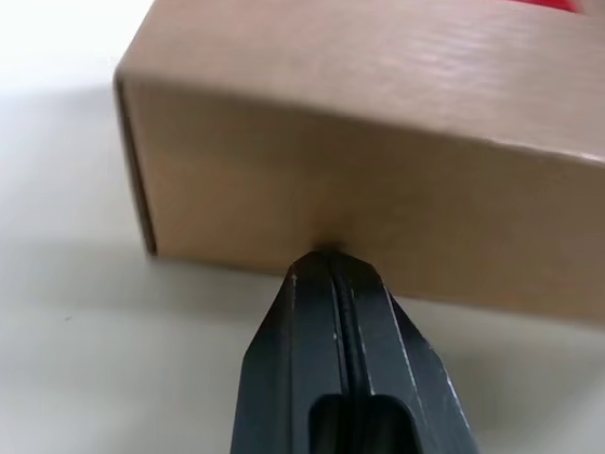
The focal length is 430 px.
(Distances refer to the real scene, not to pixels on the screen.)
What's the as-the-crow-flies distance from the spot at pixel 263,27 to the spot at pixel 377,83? Roughly 2.4 cm.
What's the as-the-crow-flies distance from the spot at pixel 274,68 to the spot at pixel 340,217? Roughly 3.0 cm.
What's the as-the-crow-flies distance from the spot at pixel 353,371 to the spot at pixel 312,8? Roughly 6.9 cm.
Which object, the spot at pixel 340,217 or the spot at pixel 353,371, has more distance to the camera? The spot at pixel 340,217, I'd say.
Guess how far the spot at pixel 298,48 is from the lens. Approximately 7.7 cm.
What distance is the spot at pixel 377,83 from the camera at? Close to 7.4 cm.
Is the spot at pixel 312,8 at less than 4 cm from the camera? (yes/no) No.
